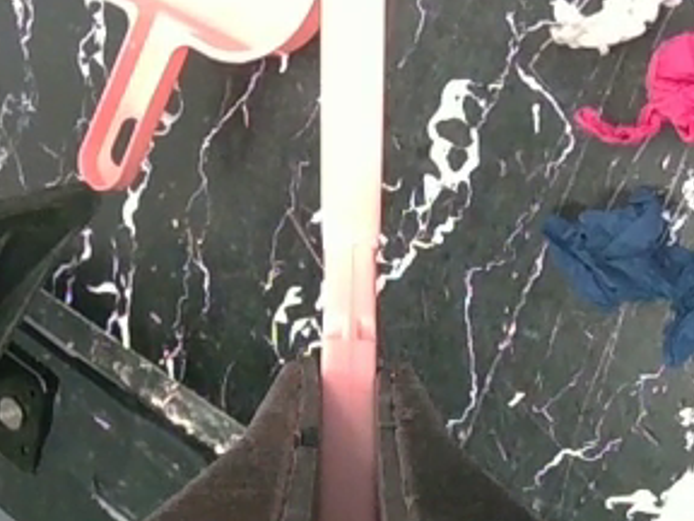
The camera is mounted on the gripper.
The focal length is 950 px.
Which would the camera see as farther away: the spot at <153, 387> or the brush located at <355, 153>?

The spot at <153, 387>

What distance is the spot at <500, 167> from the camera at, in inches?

Approx. 15 in

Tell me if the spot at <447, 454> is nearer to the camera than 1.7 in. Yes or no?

No

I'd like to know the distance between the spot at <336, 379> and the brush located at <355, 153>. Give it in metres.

Approx. 0.04 m

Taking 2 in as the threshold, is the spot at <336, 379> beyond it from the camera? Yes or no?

Yes

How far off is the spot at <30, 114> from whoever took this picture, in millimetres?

Approx. 520 mm

